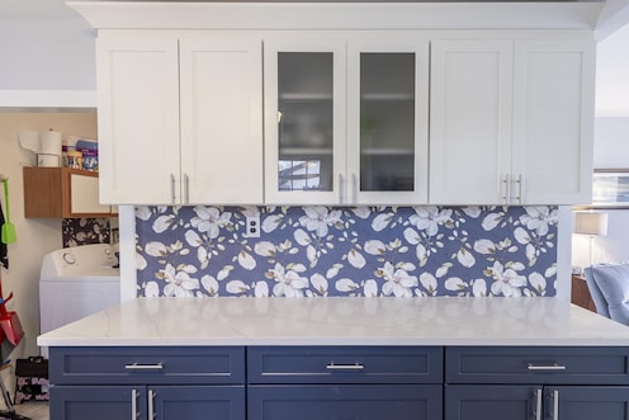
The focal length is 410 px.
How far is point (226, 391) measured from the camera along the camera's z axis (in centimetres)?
160

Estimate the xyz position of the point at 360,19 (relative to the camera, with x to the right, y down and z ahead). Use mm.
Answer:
(215, -863, 1902)

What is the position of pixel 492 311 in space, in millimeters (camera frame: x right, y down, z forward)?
(849, 483, 1897)

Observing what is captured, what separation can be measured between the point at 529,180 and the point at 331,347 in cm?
118

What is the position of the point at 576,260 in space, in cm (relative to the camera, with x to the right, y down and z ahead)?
(301, 58, 452)

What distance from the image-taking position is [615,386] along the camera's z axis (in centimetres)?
150

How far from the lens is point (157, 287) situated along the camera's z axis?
2.31 meters

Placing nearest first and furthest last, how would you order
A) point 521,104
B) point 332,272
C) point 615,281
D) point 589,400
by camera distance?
point 589,400, point 521,104, point 332,272, point 615,281

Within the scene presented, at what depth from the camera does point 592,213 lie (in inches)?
161

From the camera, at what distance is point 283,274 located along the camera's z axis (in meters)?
2.26

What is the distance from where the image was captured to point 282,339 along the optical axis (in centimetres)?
157

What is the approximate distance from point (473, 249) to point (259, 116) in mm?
1311

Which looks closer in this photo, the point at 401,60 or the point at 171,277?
the point at 401,60

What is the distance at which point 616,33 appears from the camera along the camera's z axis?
2.54m

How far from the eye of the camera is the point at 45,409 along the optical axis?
10.4 ft

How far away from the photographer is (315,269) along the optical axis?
2.24 meters

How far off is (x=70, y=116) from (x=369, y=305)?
347cm

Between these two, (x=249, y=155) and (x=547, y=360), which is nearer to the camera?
(x=547, y=360)

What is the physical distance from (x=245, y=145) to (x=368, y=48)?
2.35ft

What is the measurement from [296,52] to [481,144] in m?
0.95

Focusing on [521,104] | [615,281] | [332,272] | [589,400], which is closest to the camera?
[589,400]

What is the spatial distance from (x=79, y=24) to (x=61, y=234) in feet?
7.25

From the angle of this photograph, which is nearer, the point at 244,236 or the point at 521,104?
the point at 521,104
